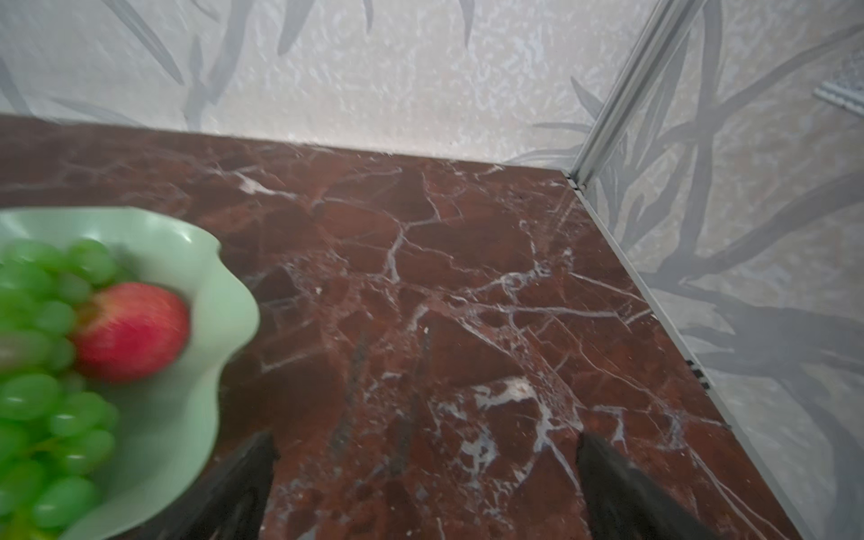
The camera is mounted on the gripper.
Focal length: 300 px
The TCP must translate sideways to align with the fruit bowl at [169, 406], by 16 cm left.
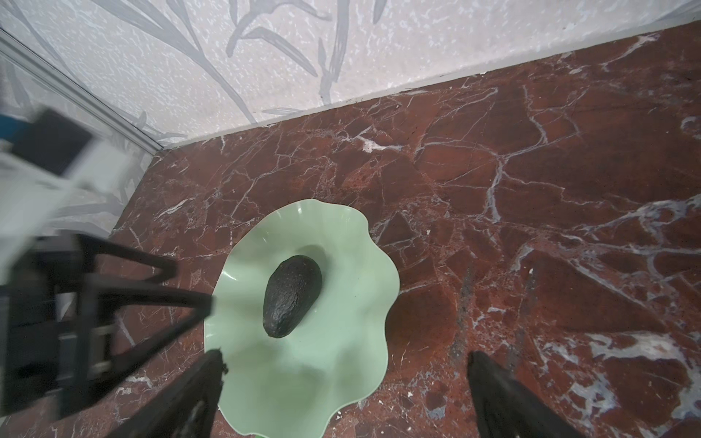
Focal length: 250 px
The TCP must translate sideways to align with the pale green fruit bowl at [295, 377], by 5 cm left.
